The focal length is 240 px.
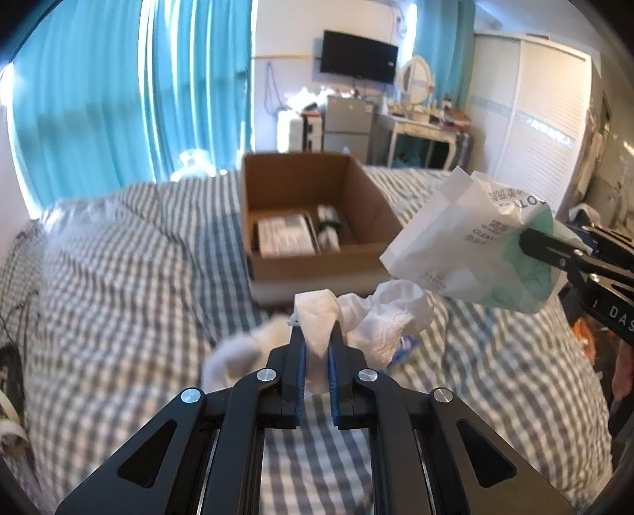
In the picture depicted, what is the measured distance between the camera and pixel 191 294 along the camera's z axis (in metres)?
0.295

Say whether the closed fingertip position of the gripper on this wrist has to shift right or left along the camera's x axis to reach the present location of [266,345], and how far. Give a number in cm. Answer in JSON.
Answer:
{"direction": "left", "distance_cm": 4.4}

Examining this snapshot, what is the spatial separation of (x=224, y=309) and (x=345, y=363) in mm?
250

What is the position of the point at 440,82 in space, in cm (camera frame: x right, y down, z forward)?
(127.8, -186.3, 171.2)

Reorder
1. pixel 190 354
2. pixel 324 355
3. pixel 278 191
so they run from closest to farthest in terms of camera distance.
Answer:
pixel 324 355 < pixel 190 354 < pixel 278 191

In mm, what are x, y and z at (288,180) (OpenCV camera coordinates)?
(-45, -146, 400)

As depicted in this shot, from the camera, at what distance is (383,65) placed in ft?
5.168

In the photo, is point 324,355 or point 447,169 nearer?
point 324,355

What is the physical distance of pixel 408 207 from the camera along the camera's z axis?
0.466 meters

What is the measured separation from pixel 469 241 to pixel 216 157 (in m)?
2.297

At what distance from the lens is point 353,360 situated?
0.086 meters

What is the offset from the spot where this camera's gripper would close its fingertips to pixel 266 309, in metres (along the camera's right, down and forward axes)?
(-0.062, 0.020, 0.174)

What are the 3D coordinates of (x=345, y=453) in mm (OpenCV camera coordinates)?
(27, 165, 170)

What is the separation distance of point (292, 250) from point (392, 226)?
0.130 meters

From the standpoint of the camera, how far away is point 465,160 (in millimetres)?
2011

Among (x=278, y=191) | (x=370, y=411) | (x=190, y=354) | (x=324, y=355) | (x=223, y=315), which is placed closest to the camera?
(x=370, y=411)

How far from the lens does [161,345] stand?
223 mm

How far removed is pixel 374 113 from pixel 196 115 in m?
1.567

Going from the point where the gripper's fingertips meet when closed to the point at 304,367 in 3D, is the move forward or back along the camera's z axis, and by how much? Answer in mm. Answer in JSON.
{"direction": "back", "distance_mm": 44}

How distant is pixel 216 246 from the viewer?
1.205 ft

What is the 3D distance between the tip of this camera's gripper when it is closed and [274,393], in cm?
6.2

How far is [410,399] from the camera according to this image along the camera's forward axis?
0.215 feet

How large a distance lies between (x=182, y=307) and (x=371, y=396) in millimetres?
281

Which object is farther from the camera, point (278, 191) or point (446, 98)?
point (446, 98)

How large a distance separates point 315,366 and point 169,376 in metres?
0.191

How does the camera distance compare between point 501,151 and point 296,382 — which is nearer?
point 296,382

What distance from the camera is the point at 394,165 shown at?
198.5 centimetres
